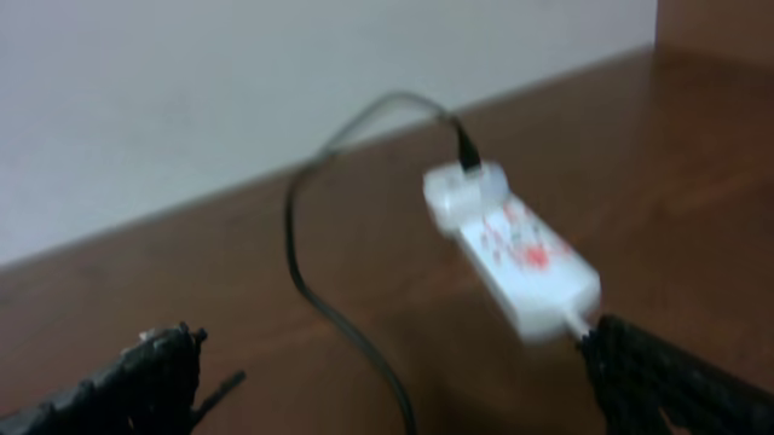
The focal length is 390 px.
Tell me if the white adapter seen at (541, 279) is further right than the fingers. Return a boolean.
true
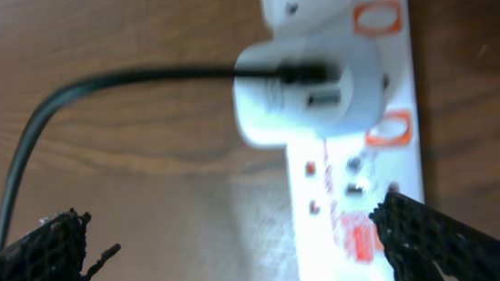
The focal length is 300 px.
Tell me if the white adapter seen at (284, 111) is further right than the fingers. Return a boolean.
true
